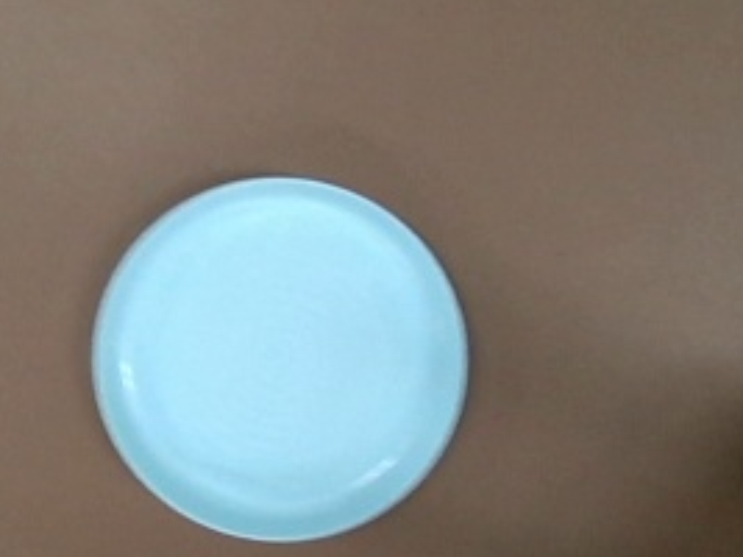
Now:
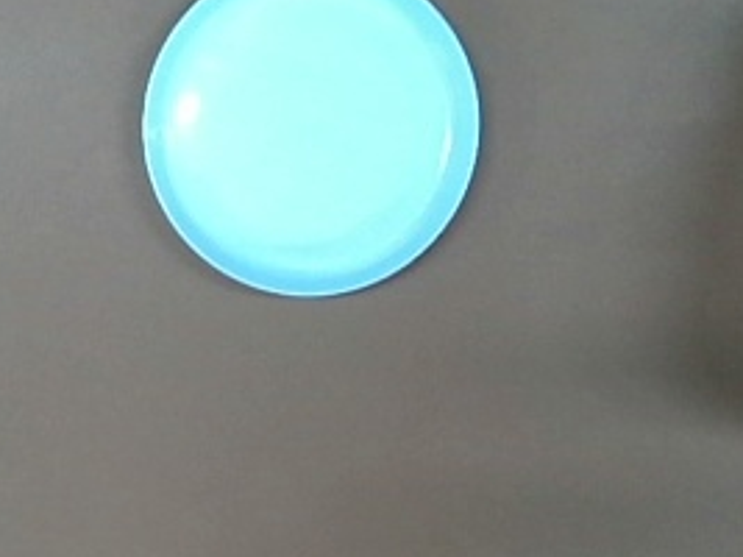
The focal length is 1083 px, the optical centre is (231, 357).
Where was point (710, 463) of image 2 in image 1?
out of view
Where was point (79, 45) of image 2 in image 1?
[67, 187]
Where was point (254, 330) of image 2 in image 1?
[151, 537]
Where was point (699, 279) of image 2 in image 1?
out of view
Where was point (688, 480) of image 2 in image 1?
out of view
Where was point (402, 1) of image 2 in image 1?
[417, 268]
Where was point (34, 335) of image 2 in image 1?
out of view
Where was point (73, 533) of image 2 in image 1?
out of view
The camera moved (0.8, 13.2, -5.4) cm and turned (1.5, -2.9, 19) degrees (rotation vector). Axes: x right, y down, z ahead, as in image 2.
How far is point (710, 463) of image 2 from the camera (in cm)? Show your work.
In image 1: out of view, so can't triangulate
Estimated depth ≈ 63.4 cm
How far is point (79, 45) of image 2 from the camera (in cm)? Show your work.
In image 1: (67, 187)
Lens distortion: small
With the camera's turn undone = (67, 187) rotated by (-1.5, 2.9, -19) degrees = (81, 270)
Shift in y = 270 - 45 = 225 px
Pixels from centre = 270 - 357 = -87 px
Depth = (focal length * move down - pixels from centre * move ahead) / shift = (1083 * 13.2 - (-87) * (-5.4)) / 225 = (14295.6 - 469.8) / 225 = 13825.8 / 225 = 61.4 cm
